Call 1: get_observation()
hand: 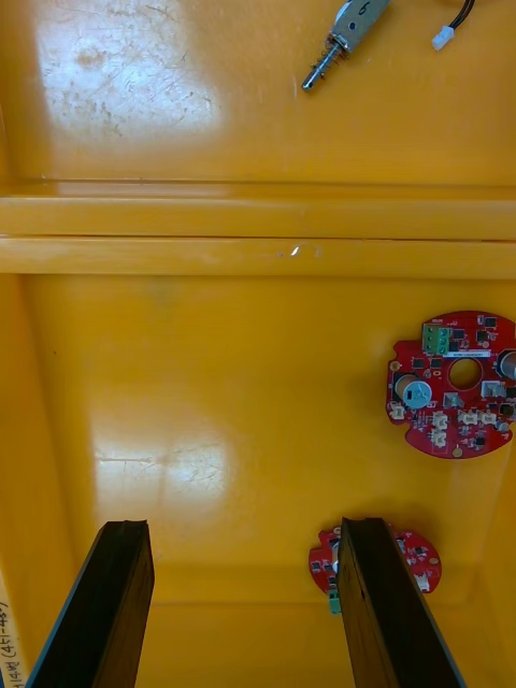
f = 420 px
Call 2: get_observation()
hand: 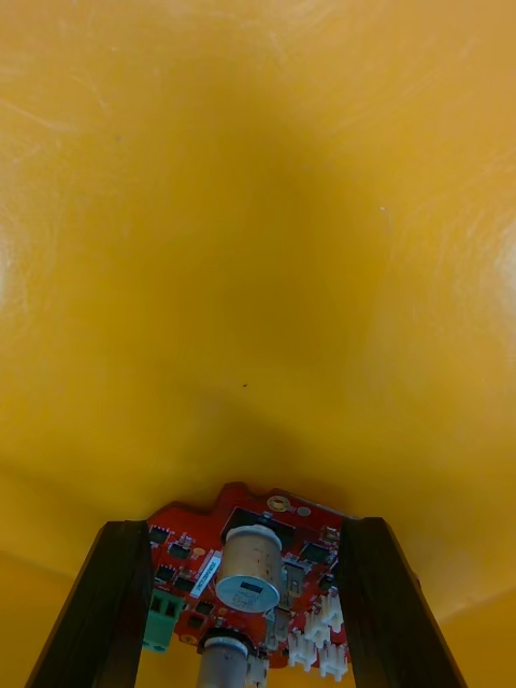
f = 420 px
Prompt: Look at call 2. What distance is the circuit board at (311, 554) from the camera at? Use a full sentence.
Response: The circuit board at (311, 554) is at a depth of 11.8 cm.

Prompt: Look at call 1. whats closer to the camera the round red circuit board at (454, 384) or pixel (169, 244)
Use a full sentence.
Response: In the depth comparison of the round red circuit board at (454, 384) and pixel (169, 244), the closer one is pixel (169, 244).

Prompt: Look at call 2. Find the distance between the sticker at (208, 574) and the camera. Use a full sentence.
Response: The distance from the camera to the sticker at (208, 574) comes out to 12.9 cm.

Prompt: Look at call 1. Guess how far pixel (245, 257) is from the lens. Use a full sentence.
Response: The range from the camera to pixel (245, 257) is 16.9 cm.

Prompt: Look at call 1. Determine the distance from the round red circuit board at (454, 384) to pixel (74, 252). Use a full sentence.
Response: A straight line from the round red circuit board at (454, 384) to pixel (74, 252) would be 22.0 cm long.

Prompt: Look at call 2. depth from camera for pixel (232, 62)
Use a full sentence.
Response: In camera coordinates, pixel (232, 62) has a depth of 6.4 cm.

